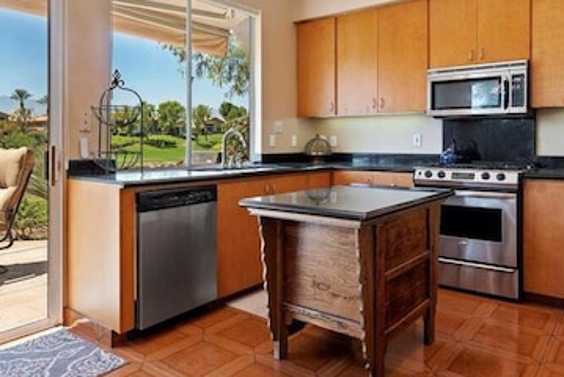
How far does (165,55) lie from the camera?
3.58 metres

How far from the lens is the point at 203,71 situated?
12.8ft

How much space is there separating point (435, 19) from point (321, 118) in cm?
160

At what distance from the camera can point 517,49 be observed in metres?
3.41

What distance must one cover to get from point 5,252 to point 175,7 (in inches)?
86.4

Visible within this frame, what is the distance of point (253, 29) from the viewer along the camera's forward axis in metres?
4.34

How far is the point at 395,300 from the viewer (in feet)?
7.53

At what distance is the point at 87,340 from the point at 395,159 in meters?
3.02

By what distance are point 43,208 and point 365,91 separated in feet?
9.45

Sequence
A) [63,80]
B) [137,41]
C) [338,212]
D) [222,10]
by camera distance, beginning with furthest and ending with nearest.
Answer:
[222,10] → [137,41] → [63,80] → [338,212]

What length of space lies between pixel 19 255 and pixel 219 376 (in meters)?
1.47

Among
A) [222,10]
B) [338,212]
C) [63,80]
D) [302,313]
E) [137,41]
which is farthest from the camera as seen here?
[222,10]

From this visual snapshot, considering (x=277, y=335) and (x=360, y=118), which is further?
(x=360, y=118)

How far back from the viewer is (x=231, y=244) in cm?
330

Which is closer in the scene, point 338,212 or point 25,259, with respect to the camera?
point 338,212

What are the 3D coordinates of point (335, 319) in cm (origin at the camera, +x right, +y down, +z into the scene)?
(25, 62, 223)

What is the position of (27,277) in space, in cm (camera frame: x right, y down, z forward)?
(-157, 54, 288)

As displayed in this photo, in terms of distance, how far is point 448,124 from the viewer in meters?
4.03

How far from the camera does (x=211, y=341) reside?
276cm

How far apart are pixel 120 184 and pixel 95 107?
76cm

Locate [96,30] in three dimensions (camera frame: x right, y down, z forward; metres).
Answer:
(-1.23, -1.05, 2.96)

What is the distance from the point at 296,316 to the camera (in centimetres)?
238

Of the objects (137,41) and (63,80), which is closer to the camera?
(63,80)
